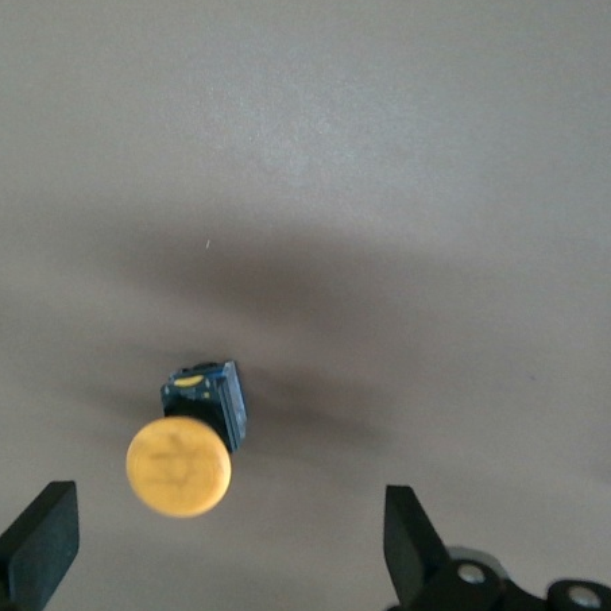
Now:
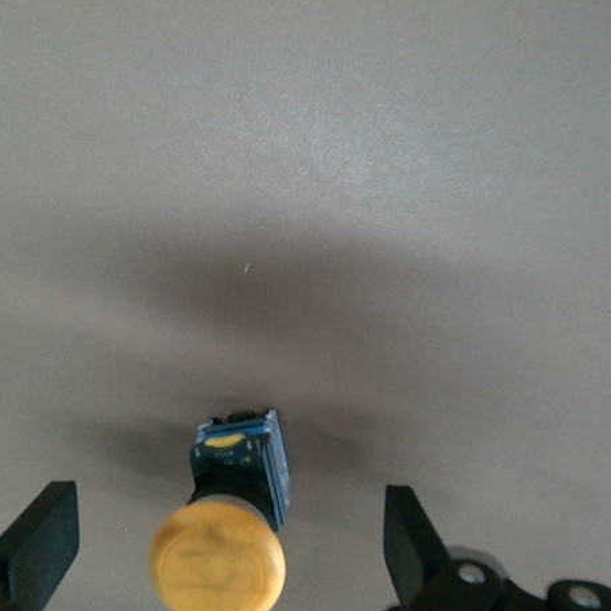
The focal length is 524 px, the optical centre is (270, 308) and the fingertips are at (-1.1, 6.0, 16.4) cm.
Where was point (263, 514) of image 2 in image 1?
[215, 431]
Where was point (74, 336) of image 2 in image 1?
[67, 303]
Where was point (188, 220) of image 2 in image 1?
[159, 205]
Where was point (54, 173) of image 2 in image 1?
[47, 167]
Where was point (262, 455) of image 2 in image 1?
[218, 391]
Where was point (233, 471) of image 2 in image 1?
[194, 403]
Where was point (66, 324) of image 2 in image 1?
[60, 293]
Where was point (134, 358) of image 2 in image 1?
[117, 321]
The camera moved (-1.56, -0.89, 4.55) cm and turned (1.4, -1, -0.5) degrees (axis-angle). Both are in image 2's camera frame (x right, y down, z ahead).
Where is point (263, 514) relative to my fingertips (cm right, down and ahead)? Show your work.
Same point in image 1: (215, 431)
Lens distortion: small
Without the rotation = (215, 431) rotated by (-1.4, 1, 0.5) degrees = (223, 444)
Disparity in y = 444 - 514 = -70 px
Pixels from centre = 444 - 308 = 136 px
Depth = (focal length · move down - pixels from centre · move ahead) / disparity = (524 · (-0.89) - 136 · 4.55) / (-70) = (-466.36 - 618.8) / (-70) = -1085.16 / (-70) = 15.5 cm
Right of the camera = (x - centre x) · depth / focal length = (263 - 270) · 15.5 / 524 = -0.2 cm
Down from the camera = (y - centre y) · depth / focal length = (514 - 308) · 15.5 / 524 = 6.1 cm
Offset = (right, down, depth) - fingertips = (-0.2, 6.1, 15.5) - (-1.1, 6.0, 16.4) = (0.9, 0.1, -0.9) cm
Is that point where the fingertips would close? yes
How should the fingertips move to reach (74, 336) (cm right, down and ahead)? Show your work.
Same point in image 1: (67, 303)
Lens distortion: small
Without the rotation = (67, 303) rotated by (-1.4, 1, 0.5) degrees = (77, 314)
Disparity in y = 314 - 336 = -22 px
Pixels from centre = 314 - 308 = 6 px
Depth = (focal length · move down - pixels from centre · move ahead) / disparity = (524 · (-0.89) - 6 · 4.55) / (-22) = (-466.36 - 27.3) / (-22) = -493.66 / (-22) = 22.4 cm
Right of the camera = (x - centre x) · depth / focal length = (74 - 270) · 22.4 / 524 = -8.4 cm
Down from the camera = (y - centre y) · depth / focal length = (336 - 308) · 22.4 / 524 = 1.2 cm
Offset = (right, down, depth) - fingertips = (-8.4, 1.2, 22.4) - (-1.1, 6.0, 16.4) = (-7.3, -4.8, 6.0) cm
Is that point where the fingertips would close? no
